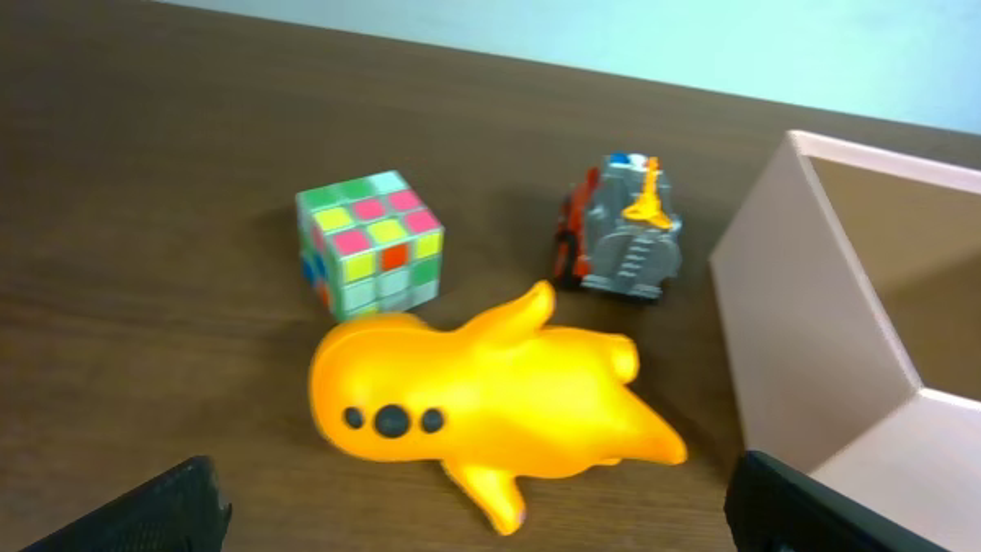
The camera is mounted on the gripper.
Input: Which direction and how far sideways to align the fingertips with the yellow toy located at 497,397?
Output: Right by 0.6 centimetres
Input: Still short of the colourful puzzle cube located at 369,227 after the jaws advance 9 centimetres straight ahead?
Output: Yep
Input: Is the closest approach of the TCP's axis to the colourful puzzle cube located at 369,227 within 3 centimetres?
Output: Nope
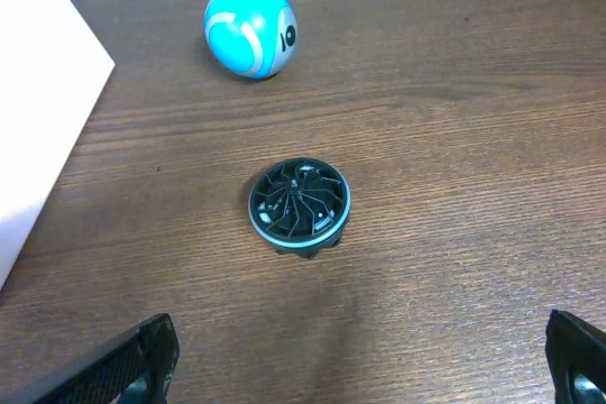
Input: Which direction and how far sideways to align the fingertips with the black finned disc located at 299,208?
Output: Left by 2.7 centimetres
Input: Still short of the blue ball located at 250,26 after the jaws advance 30 centimetres straight ahead?
Output: Nope
